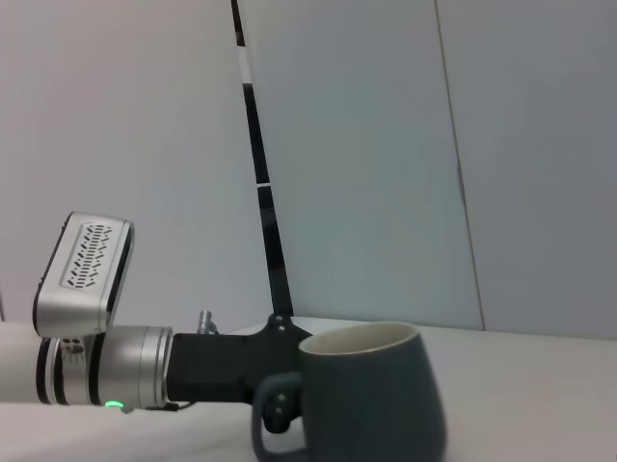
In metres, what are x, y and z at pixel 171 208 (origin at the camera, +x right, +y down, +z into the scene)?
(-0.219, -0.037, 0.891)

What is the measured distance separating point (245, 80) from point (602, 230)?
62.9 cm

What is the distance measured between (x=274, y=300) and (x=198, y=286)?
0.153m

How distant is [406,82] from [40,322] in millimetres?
524

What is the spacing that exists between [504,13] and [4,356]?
1.821 ft

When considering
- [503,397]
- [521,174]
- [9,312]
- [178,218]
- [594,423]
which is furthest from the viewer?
[178,218]

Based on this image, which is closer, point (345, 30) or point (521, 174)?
point (521, 174)

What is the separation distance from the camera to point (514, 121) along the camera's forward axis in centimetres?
62.7

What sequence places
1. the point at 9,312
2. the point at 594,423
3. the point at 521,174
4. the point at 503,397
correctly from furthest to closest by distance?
the point at 9,312 → the point at 521,174 → the point at 503,397 → the point at 594,423

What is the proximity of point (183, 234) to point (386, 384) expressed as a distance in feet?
2.023

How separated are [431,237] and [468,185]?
0.088 meters

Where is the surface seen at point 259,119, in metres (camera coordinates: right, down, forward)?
(-0.093, -0.190, 0.983)

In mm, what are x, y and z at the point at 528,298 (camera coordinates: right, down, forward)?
(237, 74, 652)

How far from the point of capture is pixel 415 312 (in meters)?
0.784

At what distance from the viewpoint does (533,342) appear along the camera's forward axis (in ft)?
2.064

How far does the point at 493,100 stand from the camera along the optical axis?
2.102 ft

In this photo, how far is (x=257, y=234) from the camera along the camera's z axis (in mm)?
992

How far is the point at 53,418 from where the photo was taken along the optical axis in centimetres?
62.1

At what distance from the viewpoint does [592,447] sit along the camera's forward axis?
14.63 inches

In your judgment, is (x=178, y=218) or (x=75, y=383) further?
(x=178, y=218)

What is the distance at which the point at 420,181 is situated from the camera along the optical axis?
736 mm

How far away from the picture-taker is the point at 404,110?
2.419 ft
